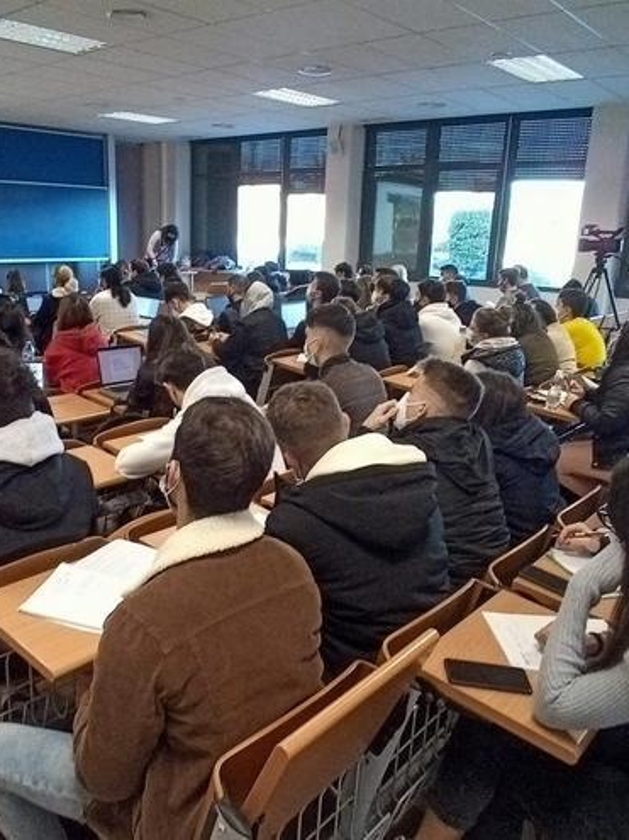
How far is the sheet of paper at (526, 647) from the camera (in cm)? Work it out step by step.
Edges: (481, 615), (606, 623)
Actual size across the view: about 30.4 cm
Apparent size = sqrt((606 - 481)^2 + (623 - 615)^2) = 125 px
Focal length: about 700 px
Depth = focal length * actual size / apparent size = 700 * 30.4 / 125 = 170.2 cm
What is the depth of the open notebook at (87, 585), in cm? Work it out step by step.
Edges: (19, 609), (156, 551)
Actual size across the view: about 37.1 cm
Apparent size = sqrt((156 - 19)^2 + (609 - 551)^2) = 149 px
Depth = focal length * actual size / apparent size = 700 * 37.1 / 149 = 174.3 cm
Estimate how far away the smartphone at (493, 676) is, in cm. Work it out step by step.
Edges: (444, 670), (530, 682)
Actual size across the view: about 19.0 cm
Apparent size = sqrt((530 - 444)^2 + (682 - 670)^2) = 87 px
Depth = focal length * actual size / apparent size = 700 * 19.0 / 87 = 152.9 cm
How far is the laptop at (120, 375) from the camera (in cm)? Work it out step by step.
Edges: (120, 345), (120, 399)
Actual size across the view: about 32.3 cm
Apparent size = 399 - 345 = 54 px
Depth = focal length * actual size / apparent size = 700 * 32.3 / 54 = 418.7 cm
